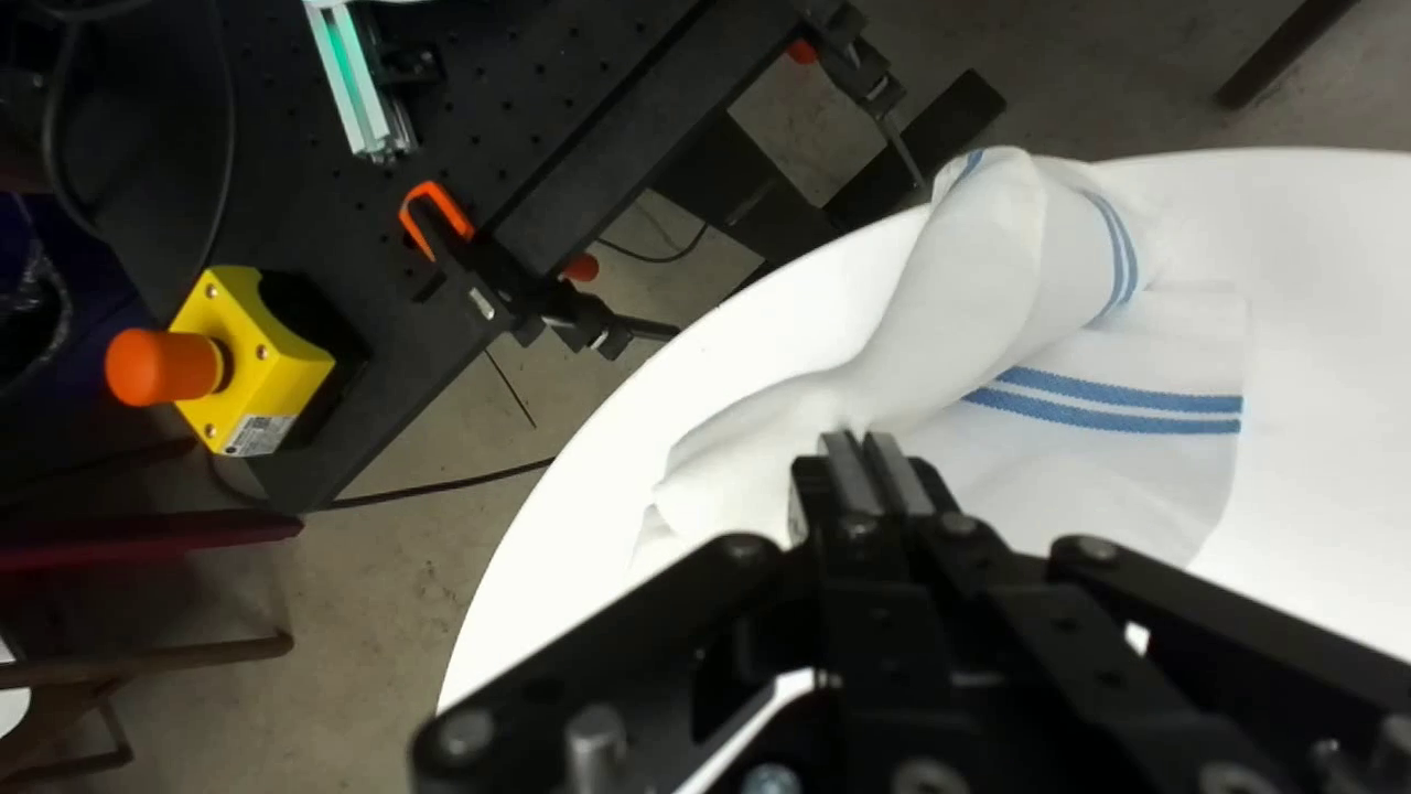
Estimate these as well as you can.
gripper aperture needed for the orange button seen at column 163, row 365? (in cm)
Around 3.6 centimetres, I'd say.
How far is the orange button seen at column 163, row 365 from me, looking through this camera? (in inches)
Around 16.0 inches.
